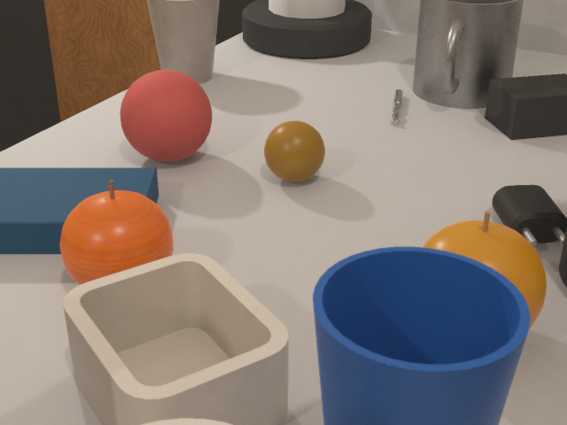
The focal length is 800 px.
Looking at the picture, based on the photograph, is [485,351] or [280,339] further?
[280,339]

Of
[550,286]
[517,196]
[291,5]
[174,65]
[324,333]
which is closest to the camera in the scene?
[324,333]

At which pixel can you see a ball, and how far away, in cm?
(294, 150), 53.7 cm

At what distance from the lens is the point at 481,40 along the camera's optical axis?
2.171 ft

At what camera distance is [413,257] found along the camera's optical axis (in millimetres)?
280

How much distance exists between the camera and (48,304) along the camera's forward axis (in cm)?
43.2

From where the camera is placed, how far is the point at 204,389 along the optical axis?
313 mm

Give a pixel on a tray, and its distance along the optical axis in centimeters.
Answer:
(174, 342), 39.8 centimeters

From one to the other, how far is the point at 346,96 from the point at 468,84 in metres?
0.107

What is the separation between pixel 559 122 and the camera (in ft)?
2.075

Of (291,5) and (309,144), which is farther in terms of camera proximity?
(291,5)

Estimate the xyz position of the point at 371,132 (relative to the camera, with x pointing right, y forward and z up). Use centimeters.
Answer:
(7.1, 64.4, 6.5)

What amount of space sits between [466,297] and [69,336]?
0.182 meters

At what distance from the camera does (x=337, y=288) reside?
270 mm

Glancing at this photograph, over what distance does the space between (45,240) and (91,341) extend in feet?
0.510

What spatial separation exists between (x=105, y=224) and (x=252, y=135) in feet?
0.815

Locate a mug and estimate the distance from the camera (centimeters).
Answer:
[476,46], 66.4 centimeters

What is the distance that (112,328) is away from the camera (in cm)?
38.3

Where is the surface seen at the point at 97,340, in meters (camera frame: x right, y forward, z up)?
(-0.078, 0.334, -0.054)

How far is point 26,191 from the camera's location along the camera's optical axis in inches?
19.72
